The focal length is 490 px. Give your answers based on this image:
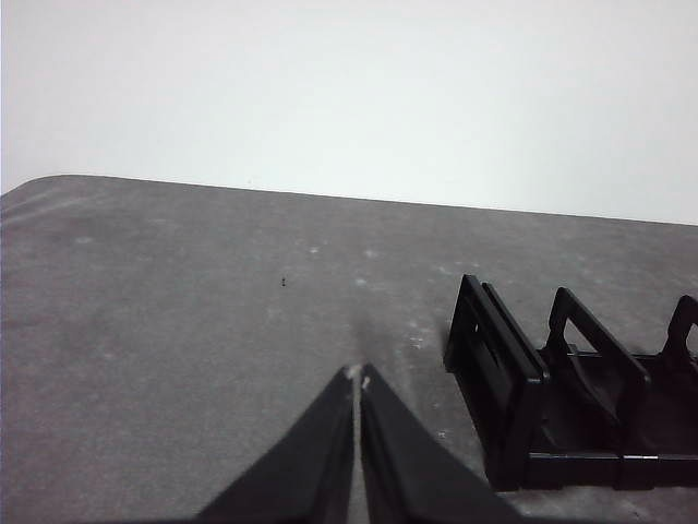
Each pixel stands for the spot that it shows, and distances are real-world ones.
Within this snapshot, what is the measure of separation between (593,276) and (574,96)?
0.868ft

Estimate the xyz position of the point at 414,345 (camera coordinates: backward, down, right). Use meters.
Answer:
(-0.404, 0.068, 0.047)

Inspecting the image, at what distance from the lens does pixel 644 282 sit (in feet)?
1.864

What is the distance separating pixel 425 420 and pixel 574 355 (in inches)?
4.87

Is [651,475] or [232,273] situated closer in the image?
[651,475]

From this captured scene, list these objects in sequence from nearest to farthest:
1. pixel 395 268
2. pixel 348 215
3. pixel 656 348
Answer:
pixel 656 348 → pixel 395 268 → pixel 348 215

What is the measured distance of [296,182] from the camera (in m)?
0.718

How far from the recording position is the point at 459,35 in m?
0.637

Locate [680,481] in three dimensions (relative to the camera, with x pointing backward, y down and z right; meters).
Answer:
(-0.296, 0.131, 0.193)

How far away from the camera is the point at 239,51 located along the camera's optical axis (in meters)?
0.638

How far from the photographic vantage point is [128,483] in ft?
0.861

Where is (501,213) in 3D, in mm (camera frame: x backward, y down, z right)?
(-739, -74, 214)

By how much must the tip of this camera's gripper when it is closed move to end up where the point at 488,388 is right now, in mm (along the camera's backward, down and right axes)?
(-189, 49, 81)

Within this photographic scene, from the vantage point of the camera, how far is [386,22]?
628 millimetres

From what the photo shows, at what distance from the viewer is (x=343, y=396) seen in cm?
10.3

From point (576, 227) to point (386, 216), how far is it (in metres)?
0.277

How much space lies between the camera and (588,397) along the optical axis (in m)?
0.333

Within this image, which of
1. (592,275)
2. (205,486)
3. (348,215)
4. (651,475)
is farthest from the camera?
(348,215)

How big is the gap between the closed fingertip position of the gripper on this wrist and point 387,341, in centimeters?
28.7

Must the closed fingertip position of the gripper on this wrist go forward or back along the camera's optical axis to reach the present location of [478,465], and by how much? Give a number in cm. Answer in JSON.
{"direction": "forward", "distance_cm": 17.4}

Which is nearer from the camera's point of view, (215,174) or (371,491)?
(371,491)

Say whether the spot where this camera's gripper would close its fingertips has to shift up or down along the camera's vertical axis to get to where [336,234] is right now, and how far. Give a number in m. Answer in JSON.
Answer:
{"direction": "up", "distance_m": 0.065}

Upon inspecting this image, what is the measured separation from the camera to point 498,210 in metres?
0.752

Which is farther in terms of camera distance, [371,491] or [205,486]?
[205,486]

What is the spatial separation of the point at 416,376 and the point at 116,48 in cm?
56.5

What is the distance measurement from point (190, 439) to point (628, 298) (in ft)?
1.491

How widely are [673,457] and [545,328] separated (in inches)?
6.77
